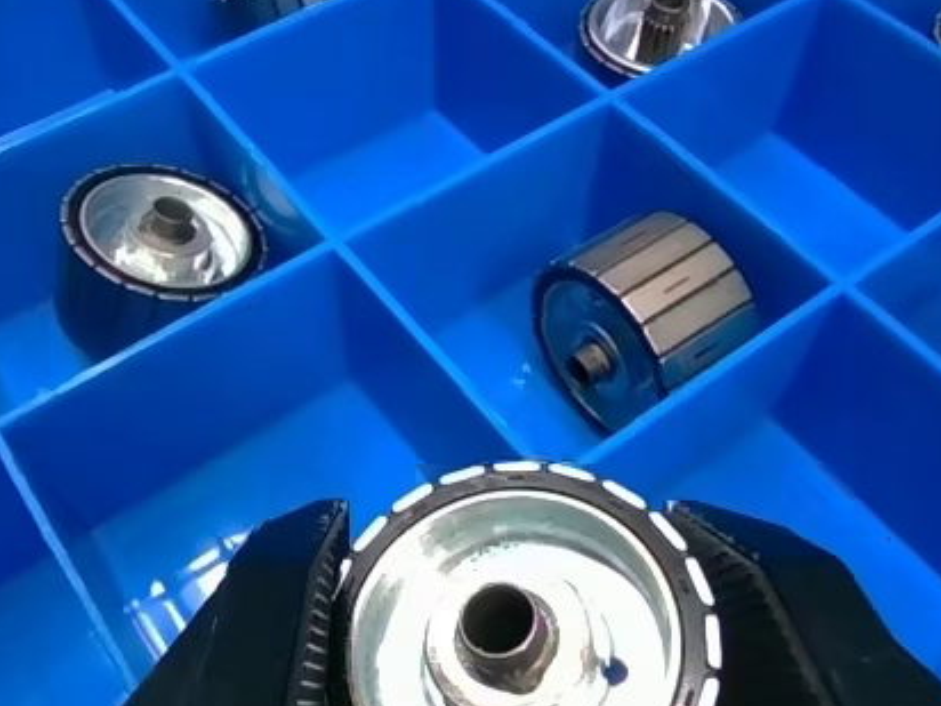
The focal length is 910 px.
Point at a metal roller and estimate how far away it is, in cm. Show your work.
Pixel: (636, 314)
Endpoints: (554, 369), (725, 251)
Size in the image = sqrt((725 - 554)**2 + (369 - 251)**2) = 208 px
Real size ~ 3.3 cm
Distance = focal length * real size / size in the image = 910 * 3.3 / 208 = 14.4 cm
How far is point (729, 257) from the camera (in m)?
0.14
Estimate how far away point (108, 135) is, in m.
0.15
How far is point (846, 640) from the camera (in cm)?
7.0
